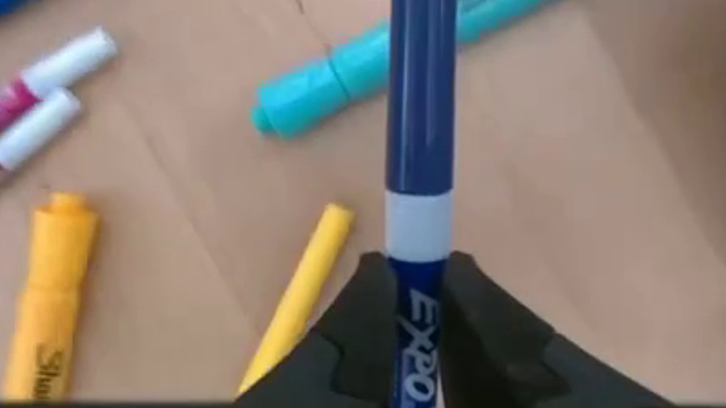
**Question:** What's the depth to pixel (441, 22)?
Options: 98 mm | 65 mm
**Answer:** 98 mm

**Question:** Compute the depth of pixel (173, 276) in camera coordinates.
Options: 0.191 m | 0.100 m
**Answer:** 0.191 m

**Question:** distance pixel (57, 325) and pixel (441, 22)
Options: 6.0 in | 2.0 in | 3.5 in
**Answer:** 6.0 in

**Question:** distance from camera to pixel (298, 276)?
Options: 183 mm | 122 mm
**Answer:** 183 mm

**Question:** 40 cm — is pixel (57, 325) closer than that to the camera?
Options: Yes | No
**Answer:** Yes

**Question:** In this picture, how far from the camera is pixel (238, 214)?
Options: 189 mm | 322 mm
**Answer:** 189 mm

